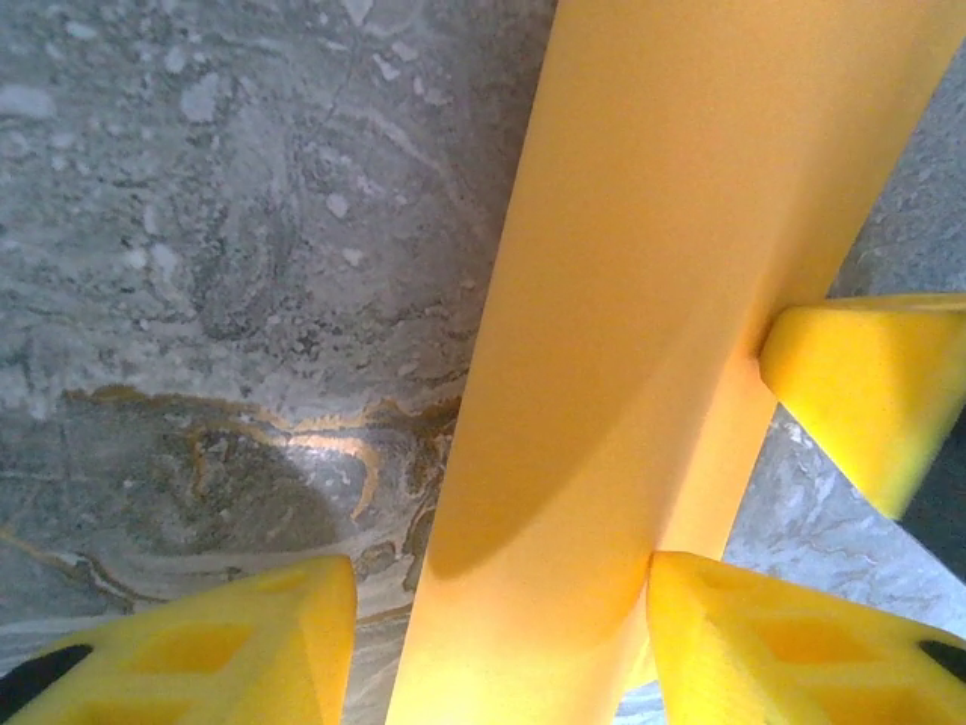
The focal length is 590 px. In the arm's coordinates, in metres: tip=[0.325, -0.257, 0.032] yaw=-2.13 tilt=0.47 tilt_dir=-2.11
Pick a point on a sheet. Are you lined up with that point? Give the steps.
Sheet: at (634, 302)
Spot straight below the gripper: (495, 581)
Gap right in the image ≈ 0.020 m
Gap up in the image ≈ 0.045 m
Image right, in the arm's axes = (cos(yaw), sin(yaw)) = (cos(-2.13), sin(-2.13)) = (-0.531, -0.848)
Image up, in the arm's axes = (-sin(yaw), cos(yaw)) = (0.848, -0.531)
Move = gap right × image right + gap up × image up = 0.020 × (-0.531, -0.848) + 0.045 × (0.848, -0.531) = (0.028, -0.041) m
New position = tip + move = (0.325, -0.257) + (0.028, -0.041) = (0.353, -0.298) m
Distance to move = √(0.028² + (-0.041)²) = 0.050 m
Lined up (within 0.02 m)? 0.050 ≥ 0.02, so no
